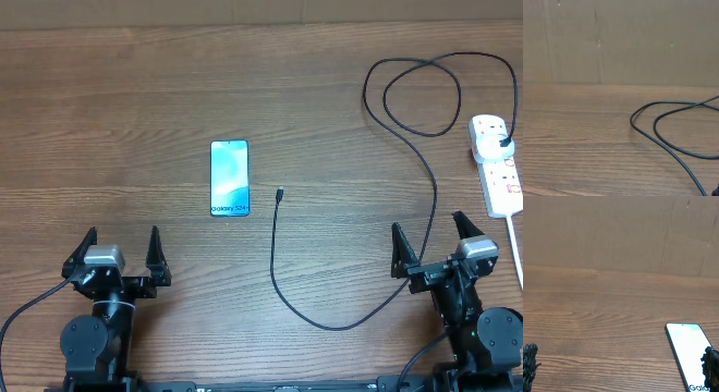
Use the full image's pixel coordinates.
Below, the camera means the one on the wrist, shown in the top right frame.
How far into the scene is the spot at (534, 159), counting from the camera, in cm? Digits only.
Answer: 38.0
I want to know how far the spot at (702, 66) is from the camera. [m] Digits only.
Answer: 0.586
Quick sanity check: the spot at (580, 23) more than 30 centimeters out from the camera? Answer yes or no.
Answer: yes
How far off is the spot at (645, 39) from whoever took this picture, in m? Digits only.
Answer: 0.581
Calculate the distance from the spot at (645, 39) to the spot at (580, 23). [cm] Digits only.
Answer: 17.4
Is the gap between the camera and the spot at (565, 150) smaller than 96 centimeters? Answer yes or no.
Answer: yes
